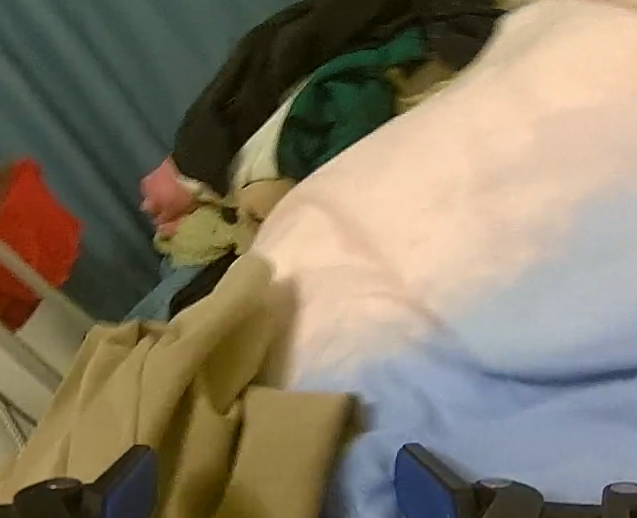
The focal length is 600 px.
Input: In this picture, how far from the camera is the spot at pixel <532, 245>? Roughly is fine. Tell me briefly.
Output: 19 cm, roughly.
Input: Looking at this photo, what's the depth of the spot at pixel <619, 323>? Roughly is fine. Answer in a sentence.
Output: It's 15 cm away.
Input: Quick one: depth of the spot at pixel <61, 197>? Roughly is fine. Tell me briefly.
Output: 119 cm or so.
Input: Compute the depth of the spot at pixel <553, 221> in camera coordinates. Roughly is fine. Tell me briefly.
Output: Somewhere near 19 cm.
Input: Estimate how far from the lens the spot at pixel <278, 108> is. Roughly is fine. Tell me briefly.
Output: 88 cm.
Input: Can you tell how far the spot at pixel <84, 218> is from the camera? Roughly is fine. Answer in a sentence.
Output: The spot at pixel <84, 218> sits about 121 cm away.
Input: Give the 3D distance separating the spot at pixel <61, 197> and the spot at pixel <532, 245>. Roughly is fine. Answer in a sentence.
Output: It comes to 118 cm.
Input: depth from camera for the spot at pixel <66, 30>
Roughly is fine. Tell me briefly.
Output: 112 cm.
